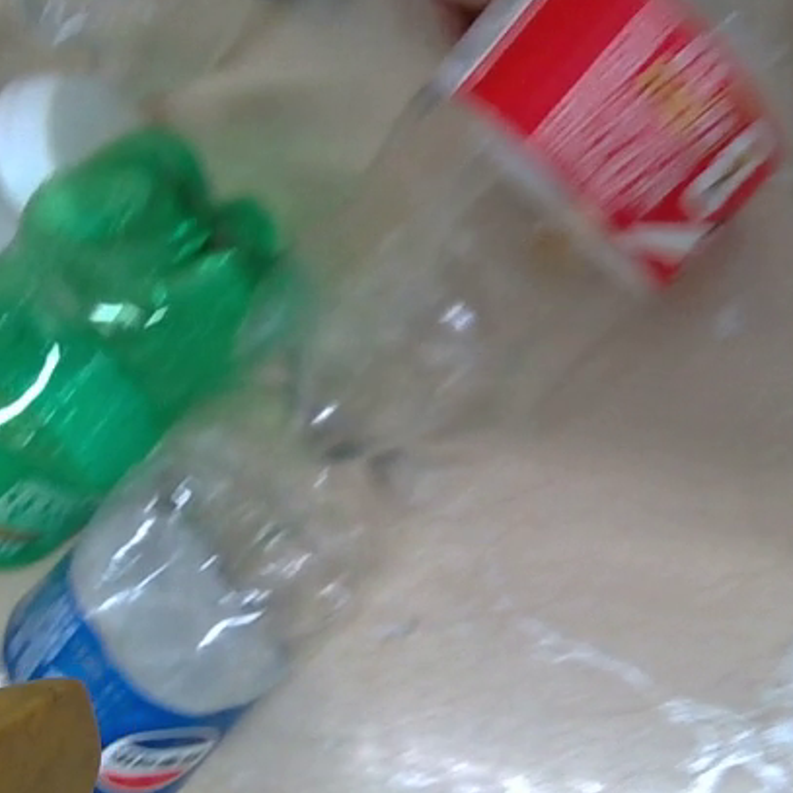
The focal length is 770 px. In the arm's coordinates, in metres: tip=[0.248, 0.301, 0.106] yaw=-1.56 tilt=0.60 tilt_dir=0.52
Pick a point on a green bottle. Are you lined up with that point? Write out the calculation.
Green bottle: at (39, 382)
Going straight down, the gripper lands at: (599, 604)
Error right in the image ≈ -0.110 m
Error up in the image ≈ 0.049 m
Image right, in the arm's axes = (cos(yaw), sin(yaw)) = (cos(-1.56), sin(-1.56)) = (0.011, -1.000)
Image up, in the arm's axes = (-sin(yaw), cos(yaw)) = (1.000, 0.011)
Move = error right × image right + error up × image up = -0.110 × (0.011, -1.000) + 0.049 × (1.000, 0.011) = (0.048, 0.111) m
Goal = tip + move = (0.248, 0.301) + (0.048, 0.111) = (0.296, 0.412) m
Distance to move = √(0.048² + 0.111²) = 0.121 m
Lined up (within 0.02 m)? 0.121 ≥ 0.02, so no
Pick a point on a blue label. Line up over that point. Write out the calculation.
Blue label: at (156, 747)
Going straight down, the gripper lands at: (599, 604)
Error right in the image ≈ -0.095 m
Error up in the image ≈ -0.032 m
Image right, in the arm's axes = (cos(yaw), sin(yaw)) = (cos(-1.56), sin(-1.56)) = (0.011, -1.000)
Image up, in the arm's axes = (-sin(yaw), cos(yaw)) = (1.000, 0.011)
Move = error right × image right + error up × image up = -0.095 × (0.011, -1.000) + (-0.032) × (1.000, 0.011) = (-0.033, 0.095) m
Goal = tip + move = (0.248, 0.301) + (-0.033, 0.095) = (0.215, 0.396) m
Distance to move = √((-0.033)² + 0.095²) = 0.101 m
Lined up before moving (within 0.02 m)? 0.101 ≥ 0.02, so no
